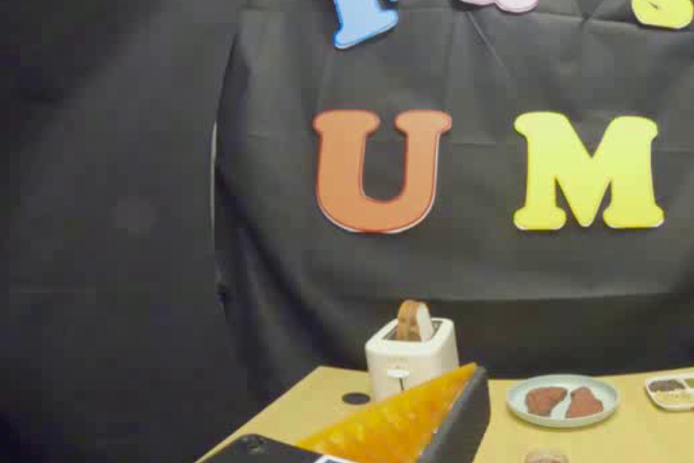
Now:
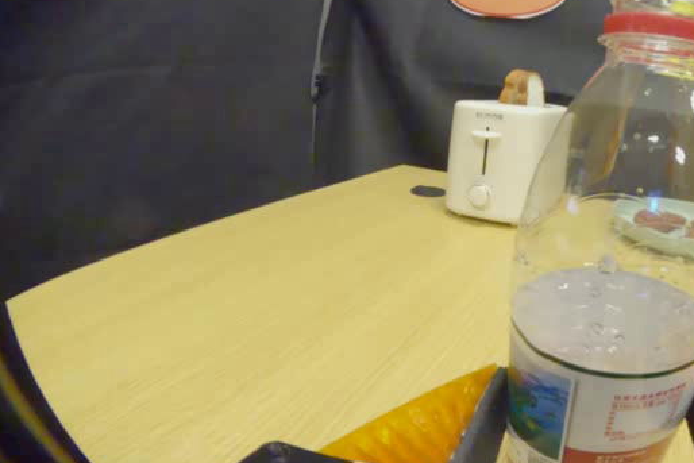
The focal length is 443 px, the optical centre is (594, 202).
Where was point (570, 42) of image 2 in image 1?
[439, 248]
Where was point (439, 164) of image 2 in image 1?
[354, 367]
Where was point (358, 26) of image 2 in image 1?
[246, 237]
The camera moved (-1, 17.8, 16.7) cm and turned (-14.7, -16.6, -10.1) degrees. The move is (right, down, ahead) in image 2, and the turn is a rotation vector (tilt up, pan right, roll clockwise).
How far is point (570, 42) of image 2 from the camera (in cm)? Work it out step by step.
Same point in image 1: (439, 248)
Lens distortion: too large to triangulate
Depth by eye ≈ 75.8 cm
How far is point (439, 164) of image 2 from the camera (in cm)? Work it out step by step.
Same point in image 1: (354, 367)
Lens distortion: too large to triangulate
Depth by eye ≈ 82.4 cm
